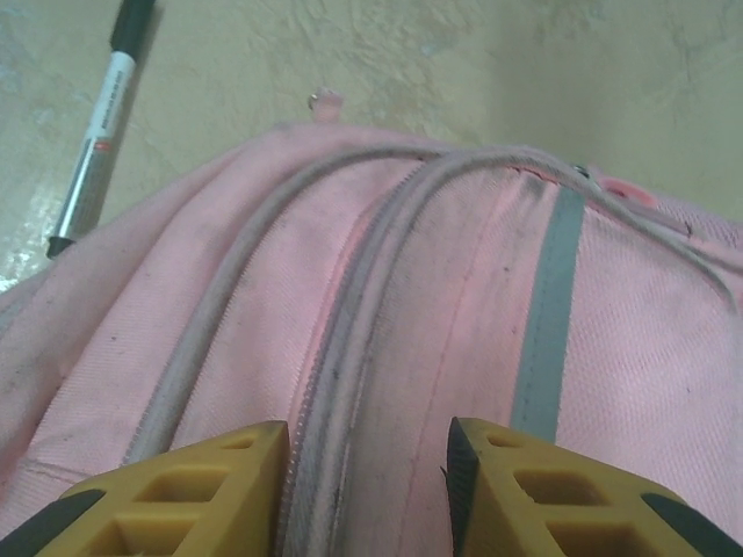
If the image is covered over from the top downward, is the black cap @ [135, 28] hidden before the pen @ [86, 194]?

Yes

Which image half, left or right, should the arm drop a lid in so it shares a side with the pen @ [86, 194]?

Left

